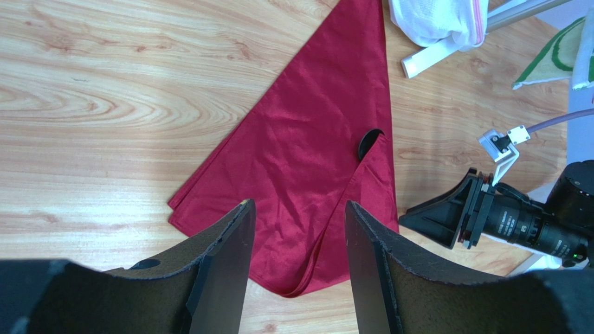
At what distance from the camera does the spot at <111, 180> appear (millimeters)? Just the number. 306
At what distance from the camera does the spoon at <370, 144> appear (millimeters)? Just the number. 452
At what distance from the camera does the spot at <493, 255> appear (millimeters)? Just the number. 597
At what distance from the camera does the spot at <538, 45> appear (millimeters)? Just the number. 674
